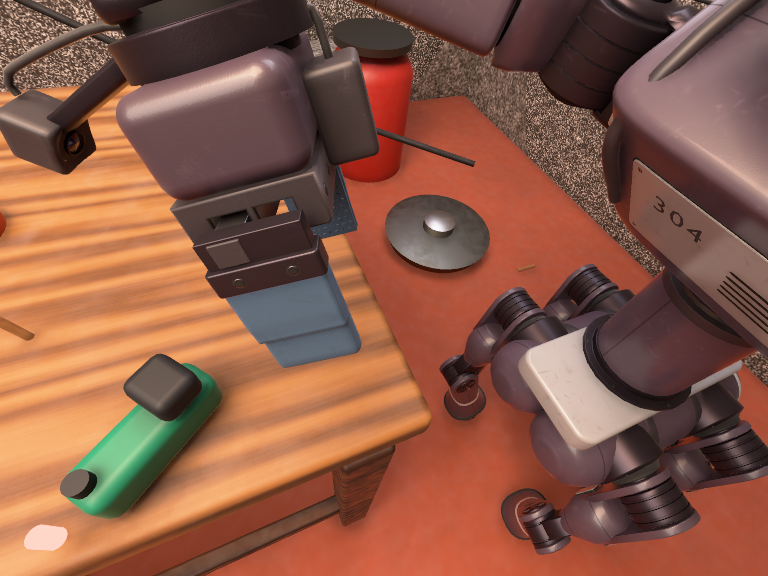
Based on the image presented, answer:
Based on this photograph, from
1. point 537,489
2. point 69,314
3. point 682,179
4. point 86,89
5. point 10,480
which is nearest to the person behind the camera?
point 86,89

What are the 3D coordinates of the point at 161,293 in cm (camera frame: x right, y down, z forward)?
(-29.2, 0.7, 48.4)

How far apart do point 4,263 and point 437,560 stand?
3.625 ft

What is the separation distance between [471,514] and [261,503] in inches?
23.19

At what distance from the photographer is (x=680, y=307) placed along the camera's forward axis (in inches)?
20.44

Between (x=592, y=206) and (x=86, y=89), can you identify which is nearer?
(x=86, y=89)

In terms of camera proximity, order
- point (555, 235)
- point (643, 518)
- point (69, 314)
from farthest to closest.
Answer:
point (555, 235), point (643, 518), point (69, 314)

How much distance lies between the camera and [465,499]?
3.503 feet

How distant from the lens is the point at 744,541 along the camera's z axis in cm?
106.7

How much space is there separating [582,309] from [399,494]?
71.6 cm

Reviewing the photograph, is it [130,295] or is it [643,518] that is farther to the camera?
[643,518]

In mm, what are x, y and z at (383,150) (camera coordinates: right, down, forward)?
(-2, -664, 1780)

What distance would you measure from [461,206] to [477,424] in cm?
101.4

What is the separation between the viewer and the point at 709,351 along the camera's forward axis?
1.706 ft

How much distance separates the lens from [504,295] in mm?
846

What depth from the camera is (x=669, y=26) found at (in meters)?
0.339

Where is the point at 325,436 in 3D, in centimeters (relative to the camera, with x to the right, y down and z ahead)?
(-6.3, 15.9, 39.5)

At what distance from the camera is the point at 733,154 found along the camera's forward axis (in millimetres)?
264

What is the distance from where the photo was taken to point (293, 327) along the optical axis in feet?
0.487

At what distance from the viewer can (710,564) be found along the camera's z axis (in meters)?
1.025

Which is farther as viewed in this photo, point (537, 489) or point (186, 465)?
point (537, 489)

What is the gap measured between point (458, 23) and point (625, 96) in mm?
168

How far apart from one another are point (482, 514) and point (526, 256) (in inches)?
42.56
